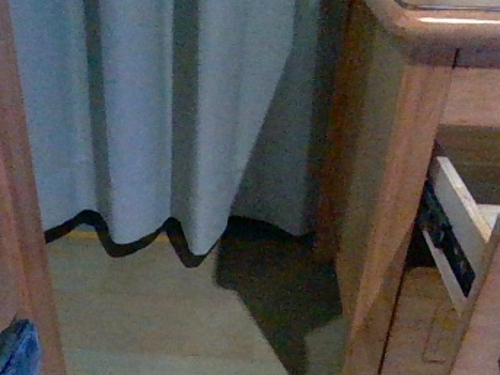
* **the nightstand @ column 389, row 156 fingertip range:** 43.6 centimeters.
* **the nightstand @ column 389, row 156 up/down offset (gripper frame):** Down: 13.4 centimeters.
